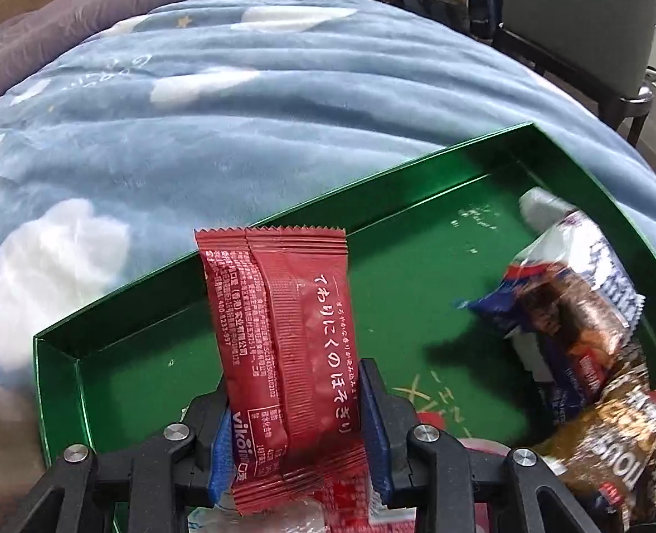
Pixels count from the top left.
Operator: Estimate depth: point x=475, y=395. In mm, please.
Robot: 126 millimetres
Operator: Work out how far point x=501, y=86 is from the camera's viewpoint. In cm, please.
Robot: 25 centimetres
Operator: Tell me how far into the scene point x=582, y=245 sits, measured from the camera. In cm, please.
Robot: 10 centimetres
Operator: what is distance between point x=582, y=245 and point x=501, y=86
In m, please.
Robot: 0.22 metres
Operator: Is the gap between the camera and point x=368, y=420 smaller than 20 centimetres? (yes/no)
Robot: Yes
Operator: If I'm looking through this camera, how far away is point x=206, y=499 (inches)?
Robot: 2 inches
